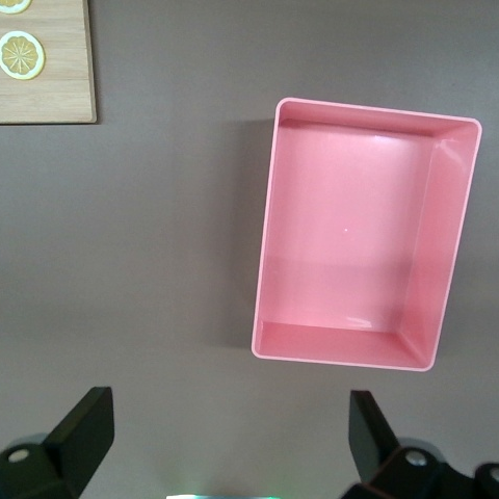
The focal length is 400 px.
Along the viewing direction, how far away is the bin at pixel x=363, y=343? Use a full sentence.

From the lens, the bin at pixel x=363, y=343 is about 578 mm away.

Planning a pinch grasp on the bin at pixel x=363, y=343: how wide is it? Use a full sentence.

The width of the bin at pixel x=363, y=343 is 255 mm.

